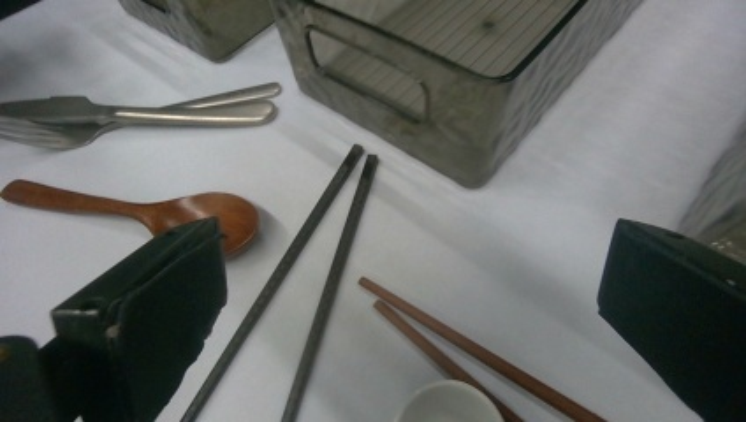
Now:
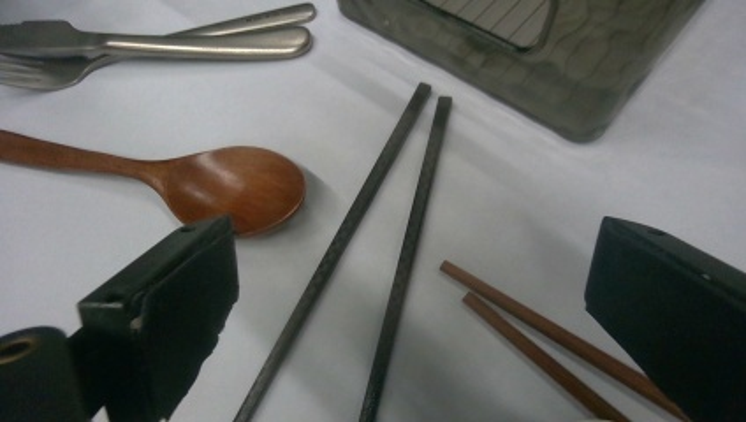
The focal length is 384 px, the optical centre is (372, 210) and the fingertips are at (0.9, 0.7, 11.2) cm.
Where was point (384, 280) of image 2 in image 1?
[316, 293]
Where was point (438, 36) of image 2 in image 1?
[370, 109]
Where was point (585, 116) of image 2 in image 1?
[472, 169]
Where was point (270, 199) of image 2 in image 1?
[233, 232]
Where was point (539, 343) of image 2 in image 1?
[426, 336]
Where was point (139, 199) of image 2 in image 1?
[132, 233]
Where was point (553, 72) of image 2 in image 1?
[447, 137]
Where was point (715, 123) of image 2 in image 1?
[569, 174]
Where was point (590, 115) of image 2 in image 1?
[476, 167]
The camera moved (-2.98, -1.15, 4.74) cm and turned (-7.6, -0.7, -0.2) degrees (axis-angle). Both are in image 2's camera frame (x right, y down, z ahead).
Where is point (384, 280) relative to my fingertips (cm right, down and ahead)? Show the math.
In image 1: (316, 293)
Lens distortion: small
Corrected for the turn = (316, 293) rotated by (7.6, 0.7, 0.2) degrees = (322, 241)
Parallax in x = 322 - 384 = -62 px
Pixels from centre = 322 - 372 = -50 px
Depth = (focal length · move right - pixels from centre · move ahead) / parallax = (384 · (-2.98) - (-50) · 4.74) / (-62) = (-1144.32 - (-237)) / (-62) = -907.32 / (-62) = 14.6 cm
Right of the camera = (x - centre x) · depth / focal length = (384 - 372) · 14.6 / 384 = 0.5 cm
Down from the camera = (y - centre y) · depth / focal length = (280 - 210) · 14.6 / 384 = 2.7 cm
From the fingertips = (right, down, depth) - fingertips = (0.5, 2.7, 14.6) - (0.9, 0.7, 11.2) = (-0.4, 2.0, 3.4) cm
If I closed now, would that point be between the fingertips? no
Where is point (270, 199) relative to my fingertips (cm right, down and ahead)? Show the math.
In image 1: (233, 232)
Lens distortion: small
Corrected for the turn = (233, 232) rotated by (7.6, 0.7, 0.2) degrees = (238, 181)
Parallax in x = 238 - 270 = -32 px
Pixels from centre = 238 - 372 = -134 px
Depth = (focal length · move right - pixels from centre · move ahead) / parallax = (384 · (-2.98) - (-134) · 4.74) / (-32) = (-1144.32 - (-635.16)) / (-32) = -509.16 / (-32) = 15.9 cm
Right of the camera = (x - centre x) · depth / focal length = (270 - 372) · 15.9 / 384 = -4.2 cm
Down from the camera = (y - centre y) · depth / focal length = (199 - 210) · 15.9 / 384 = -0.5 cm
From the fingertips = (right, down, depth) - fingertips = (-4.2, -0.5, 15.9) - (0.9, 0.7, 11.2) = (-5.1, -1.2, 4.7) cm
If I closed now, would that point be between the fingertips? no
